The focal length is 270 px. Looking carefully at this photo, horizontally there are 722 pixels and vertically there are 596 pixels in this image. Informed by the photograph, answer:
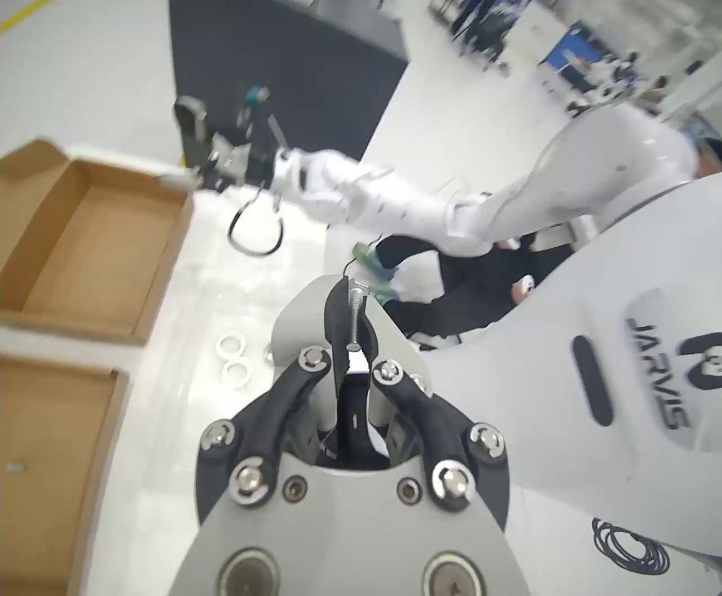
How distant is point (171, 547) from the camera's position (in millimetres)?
356

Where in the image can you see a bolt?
(356,323)

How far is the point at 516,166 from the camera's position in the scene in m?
3.19

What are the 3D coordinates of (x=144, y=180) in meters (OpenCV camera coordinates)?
(-0.412, -0.240, 0.514)

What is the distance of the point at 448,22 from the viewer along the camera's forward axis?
167.08 inches

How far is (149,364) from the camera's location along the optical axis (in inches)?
17.27

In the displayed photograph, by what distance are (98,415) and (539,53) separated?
8162 millimetres

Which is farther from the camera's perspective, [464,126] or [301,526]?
[464,126]

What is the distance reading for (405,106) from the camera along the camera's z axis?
2.73m

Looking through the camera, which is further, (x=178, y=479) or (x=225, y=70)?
(x=225, y=70)

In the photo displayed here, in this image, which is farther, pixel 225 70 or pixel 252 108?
pixel 225 70

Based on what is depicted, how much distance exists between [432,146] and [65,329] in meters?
3.02

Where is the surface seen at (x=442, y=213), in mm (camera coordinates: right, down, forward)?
(169, -164, 500)

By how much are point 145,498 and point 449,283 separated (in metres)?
1.21

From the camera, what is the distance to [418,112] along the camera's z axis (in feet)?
9.20

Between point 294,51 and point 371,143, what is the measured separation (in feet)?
5.27

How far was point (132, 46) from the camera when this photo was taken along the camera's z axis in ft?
5.30

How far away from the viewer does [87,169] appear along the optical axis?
0.48 m
